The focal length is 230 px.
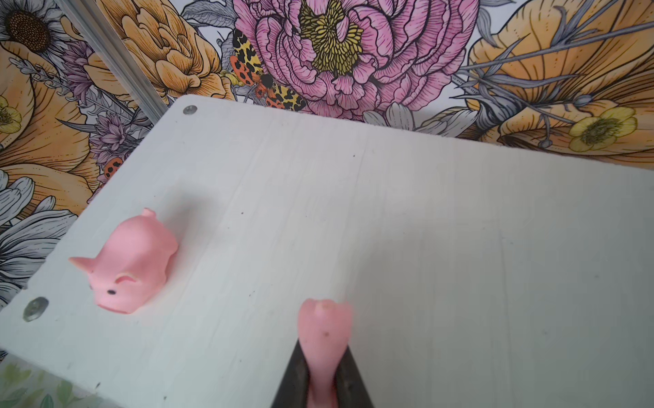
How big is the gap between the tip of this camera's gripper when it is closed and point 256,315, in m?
0.042

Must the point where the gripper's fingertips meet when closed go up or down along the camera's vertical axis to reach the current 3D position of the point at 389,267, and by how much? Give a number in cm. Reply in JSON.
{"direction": "up", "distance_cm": 2.3}

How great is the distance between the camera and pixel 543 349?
107mm

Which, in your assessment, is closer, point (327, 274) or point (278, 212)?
point (327, 274)

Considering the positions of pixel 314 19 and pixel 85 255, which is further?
pixel 314 19

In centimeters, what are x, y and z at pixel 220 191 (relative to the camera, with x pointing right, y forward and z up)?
(-7.0, 15.9, 1.6)

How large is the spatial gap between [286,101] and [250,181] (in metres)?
0.347

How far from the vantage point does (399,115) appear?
386mm

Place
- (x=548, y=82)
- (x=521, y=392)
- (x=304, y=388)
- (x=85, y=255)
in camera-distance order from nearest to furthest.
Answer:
(x=304, y=388) → (x=521, y=392) → (x=85, y=255) → (x=548, y=82)

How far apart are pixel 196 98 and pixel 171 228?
0.408 feet

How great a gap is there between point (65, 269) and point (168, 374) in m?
0.095

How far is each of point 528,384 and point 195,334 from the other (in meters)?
0.158

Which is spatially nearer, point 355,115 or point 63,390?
point 63,390

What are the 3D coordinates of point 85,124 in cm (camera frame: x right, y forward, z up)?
(-50.9, 49.5, 18.6)

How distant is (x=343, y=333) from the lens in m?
0.079

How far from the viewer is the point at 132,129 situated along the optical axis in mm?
587

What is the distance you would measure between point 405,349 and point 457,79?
343mm

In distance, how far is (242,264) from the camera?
0.133 m

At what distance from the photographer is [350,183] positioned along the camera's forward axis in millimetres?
156

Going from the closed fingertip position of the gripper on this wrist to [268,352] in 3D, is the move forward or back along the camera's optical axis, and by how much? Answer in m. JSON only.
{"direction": "forward", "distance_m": 0.018}

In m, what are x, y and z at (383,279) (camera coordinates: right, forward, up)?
(0.034, 0.126, -0.033)

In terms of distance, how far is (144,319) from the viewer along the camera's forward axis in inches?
4.80

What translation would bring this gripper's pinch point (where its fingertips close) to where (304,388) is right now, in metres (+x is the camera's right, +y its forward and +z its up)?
(-0.004, -0.029, 0.004)

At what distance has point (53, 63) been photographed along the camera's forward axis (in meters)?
0.428

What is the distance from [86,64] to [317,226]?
65.4cm

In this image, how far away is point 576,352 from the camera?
0.106 meters

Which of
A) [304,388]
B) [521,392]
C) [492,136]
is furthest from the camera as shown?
[492,136]
